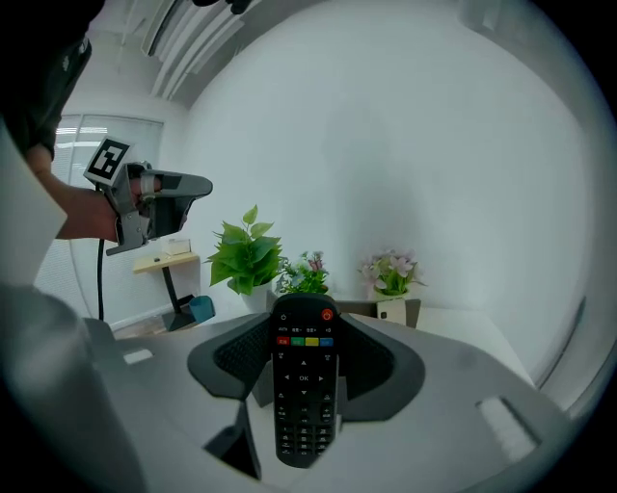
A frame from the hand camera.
Query: Checking: how far is point [421, 173] from my camera right now?
Options: 1162 millimeters | 336 millimeters | 624 millimeters
Result: 336 millimeters
Query: Estimate the camera's range to point [327, 301].
Options: 157 millimeters | 102 millimeters
Result: 102 millimeters
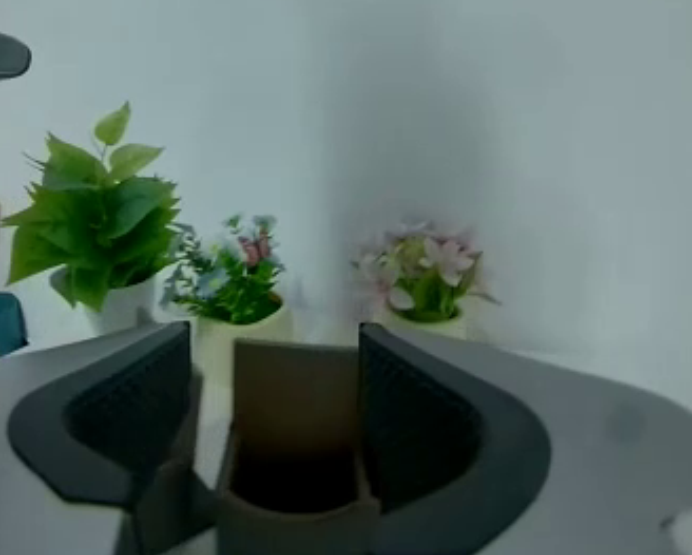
Query: Checking: how far is point [264, 17] from my camera right now?
Options: 205 millimeters | 1303 millimeters | 703 millimeters | 379 millimeters
Result: 379 millimeters
Query: Estimate the camera's range to point [114, 47].
Options: 2818 millimeters | 449 millimeters | 1528 millimeters | 828 millimeters
Result: 449 millimeters
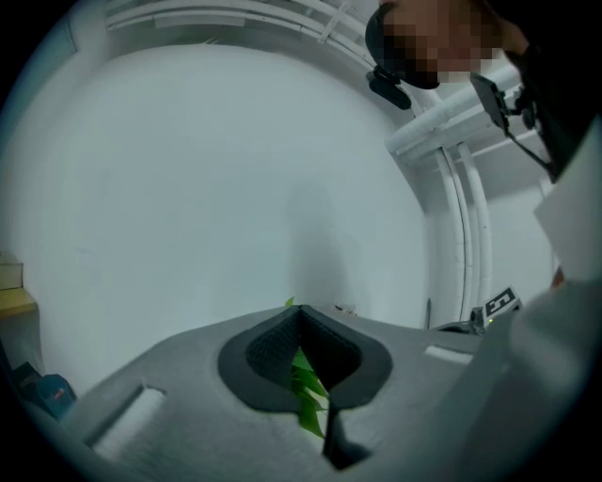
Query: Checking: how far is point [197, 220] from my camera right now?
Options: 626 millimeters | 1037 millimeters | 378 millimeters
Result: 378 millimeters
Query: Estimate the camera's range to point [411, 307].
Options: 1617 millimeters | 397 millimeters | 801 millimeters | 3263 millimeters
Result: 801 millimeters
